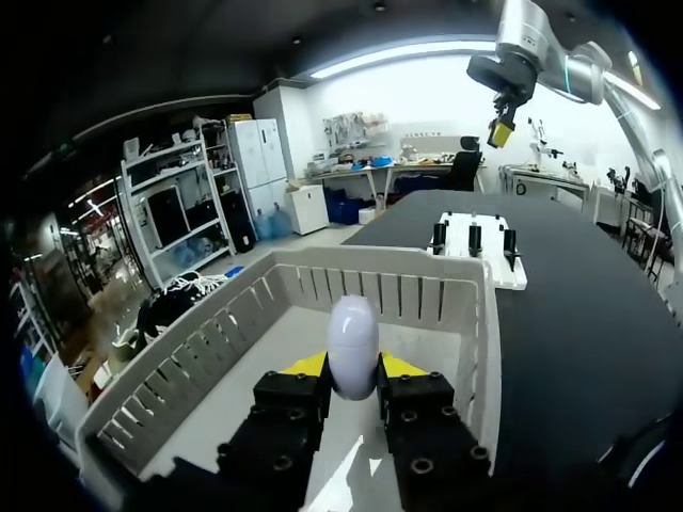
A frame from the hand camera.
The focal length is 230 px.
Q1. How far away does pixel (215, 282) sit from the point where this was shot, in m? Tell me briefly.
A1. Looks like 0.51 metres.

Q2. Measure pixel (478, 400) to pixel (356, 97), straight line. Use m. Tell me briefly.
A2. The distance is about 3.98 metres.

Q3. what depth is pixel (462, 113) at
Use m. Tell me briefly.
A3. Its depth is about 2.33 metres.

Q4. what depth is pixel (265, 106) at
Use m. Tell me briefly.
A4. Estimated at 3.00 metres.

Q5. Estimate the distance between the camera and pixel (478, 400). Use m. Tell me briefly.
A5. It's roughly 0.08 metres from the lens.

Q6. Report the depth value at pixel (267, 337). Use m. Tell me briefly.
A6. Its depth is about 0.24 metres.

